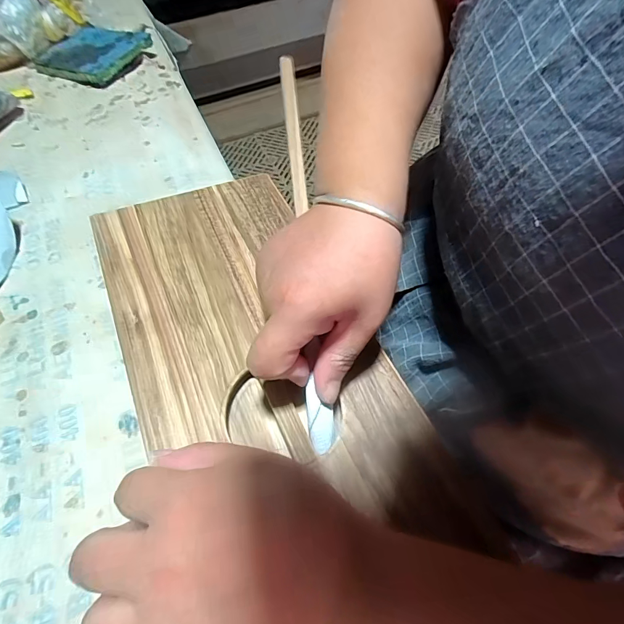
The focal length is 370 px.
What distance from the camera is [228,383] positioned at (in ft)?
0.758

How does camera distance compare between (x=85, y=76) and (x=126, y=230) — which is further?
(x=85, y=76)

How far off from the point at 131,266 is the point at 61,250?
9.4 cm

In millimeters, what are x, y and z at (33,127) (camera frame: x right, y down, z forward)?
(-321, -213, 424)

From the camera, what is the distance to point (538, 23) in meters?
0.153

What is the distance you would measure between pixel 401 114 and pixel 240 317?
0.161m

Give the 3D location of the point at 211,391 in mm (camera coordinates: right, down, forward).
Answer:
(-62, 49, 227)

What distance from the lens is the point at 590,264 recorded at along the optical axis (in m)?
0.145

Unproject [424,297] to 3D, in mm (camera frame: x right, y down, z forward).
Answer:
(94, -12, 305)

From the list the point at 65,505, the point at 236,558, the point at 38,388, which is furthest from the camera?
the point at 38,388

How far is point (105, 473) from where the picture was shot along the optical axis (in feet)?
0.737

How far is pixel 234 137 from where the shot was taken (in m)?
1.645

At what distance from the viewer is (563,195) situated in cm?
14.9

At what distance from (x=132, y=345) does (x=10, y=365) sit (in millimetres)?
101

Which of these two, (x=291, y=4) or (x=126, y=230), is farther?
(x=291, y=4)

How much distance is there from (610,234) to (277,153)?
5.361 feet

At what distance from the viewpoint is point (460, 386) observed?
27.6 centimetres

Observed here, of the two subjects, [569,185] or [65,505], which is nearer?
[569,185]

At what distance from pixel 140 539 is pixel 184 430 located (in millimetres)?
67

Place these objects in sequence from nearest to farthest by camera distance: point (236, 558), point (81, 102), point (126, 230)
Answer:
point (236, 558), point (126, 230), point (81, 102)

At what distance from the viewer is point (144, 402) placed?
0.221m

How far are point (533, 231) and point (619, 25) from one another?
7.4cm

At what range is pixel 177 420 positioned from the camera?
0.707ft
